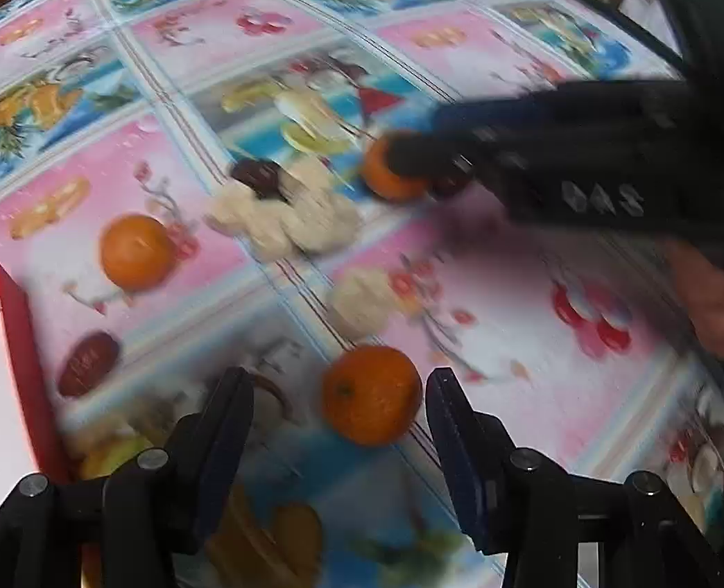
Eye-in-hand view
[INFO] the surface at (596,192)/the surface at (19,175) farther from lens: The surface at (19,175)
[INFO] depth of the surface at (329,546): 128 mm
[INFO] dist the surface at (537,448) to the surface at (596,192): 101 mm
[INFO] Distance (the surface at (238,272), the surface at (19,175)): 167 mm
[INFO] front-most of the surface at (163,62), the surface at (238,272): The surface at (238,272)
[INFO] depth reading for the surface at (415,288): 178 mm
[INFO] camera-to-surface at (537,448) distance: 149 mm
